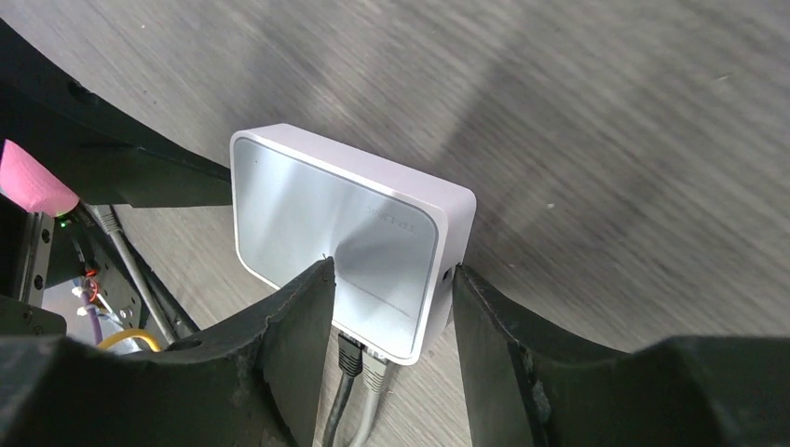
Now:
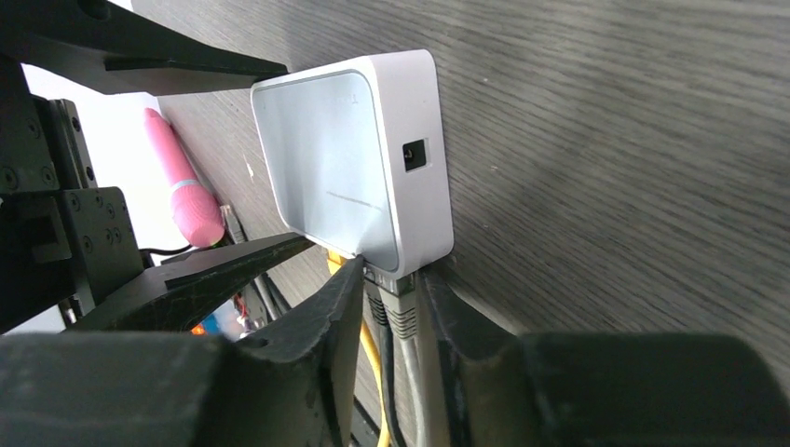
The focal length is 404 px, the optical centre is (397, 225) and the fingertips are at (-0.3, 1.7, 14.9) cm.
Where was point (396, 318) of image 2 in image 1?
[376, 378]
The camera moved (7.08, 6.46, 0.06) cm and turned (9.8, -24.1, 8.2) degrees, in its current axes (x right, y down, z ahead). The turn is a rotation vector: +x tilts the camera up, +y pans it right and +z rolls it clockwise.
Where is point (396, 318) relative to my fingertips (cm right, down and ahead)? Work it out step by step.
In image 1: (376, 378)
Lens distortion: small
Corrected for the turn = (376, 378) rotated by (-9.8, 24.1, -8.2) degrees = (592, 470)
Parallax in x = 592 - 396 = 196 px
Pixels from centre = 592 - 397 = 195 px
Depth = (focal length * move right - pixels from centre * move ahead) / parallax = (404 * 7.08 - 195 * 0.06) / 196 = (2860.32 - 11.7) / 196 = 2848.62 / 196 = 14.5 cm
Right of the camera = (x - centre x) * depth / focal length = (396 - 397) * 14.5 / 404 = 0.0 cm
Down from the camera = (y - centre y) * depth / focal length = (318 - 225) * 14.5 / 404 = 3.3 cm
From the fingertips = (right, down, depth) - fingertips = (0.0, 3.3, 14.5) - (-0.3, 1.7, 14.9) = (0.3, 1.6, -0.4) cm
Between the fingers? yes
